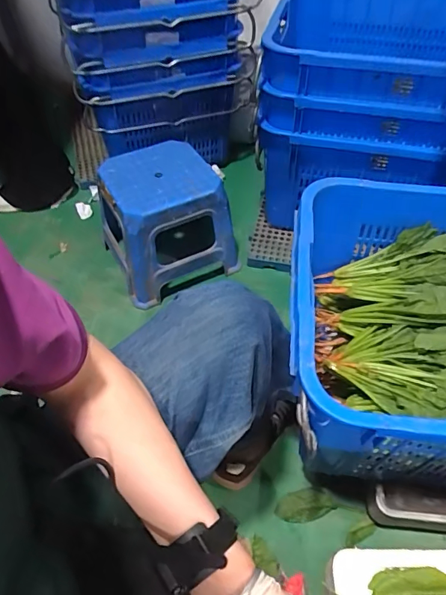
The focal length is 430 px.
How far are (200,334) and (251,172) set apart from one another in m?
1.04

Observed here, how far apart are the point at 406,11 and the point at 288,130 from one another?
0.38 m

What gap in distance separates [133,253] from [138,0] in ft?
1.74

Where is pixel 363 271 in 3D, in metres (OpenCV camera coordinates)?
(0.249, -0.045, 0.763)

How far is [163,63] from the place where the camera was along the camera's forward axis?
1.01 meters

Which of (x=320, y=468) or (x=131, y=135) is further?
(x=131, y=135)

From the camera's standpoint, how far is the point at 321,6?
0.97 metres

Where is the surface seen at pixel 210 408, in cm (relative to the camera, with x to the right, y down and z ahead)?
(-1.2, 11.2, 43.4)

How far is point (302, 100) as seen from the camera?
0.82m

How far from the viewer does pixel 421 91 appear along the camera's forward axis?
0.76 meters

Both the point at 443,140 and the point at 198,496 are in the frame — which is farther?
the point at 443,140

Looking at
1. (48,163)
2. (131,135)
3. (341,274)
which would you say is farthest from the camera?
(48,163)

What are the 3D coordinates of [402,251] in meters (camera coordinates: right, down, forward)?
(0.308, -0.079, 0.741)

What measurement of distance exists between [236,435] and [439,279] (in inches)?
17.93

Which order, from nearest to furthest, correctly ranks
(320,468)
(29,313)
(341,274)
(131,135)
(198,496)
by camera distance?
(29,313) < (198,496) < (320,468) < (341,274) < (131,135)

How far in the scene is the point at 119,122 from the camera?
1136 millimetres

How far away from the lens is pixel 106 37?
0.96 metres

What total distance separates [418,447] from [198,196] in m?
0.61

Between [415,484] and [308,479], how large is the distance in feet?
0.62

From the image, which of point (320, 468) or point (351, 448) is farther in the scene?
point (320, 468)

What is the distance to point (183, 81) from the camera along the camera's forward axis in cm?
106.0

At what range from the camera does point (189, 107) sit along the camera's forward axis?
112.7 cm

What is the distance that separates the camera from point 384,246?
2.537ft
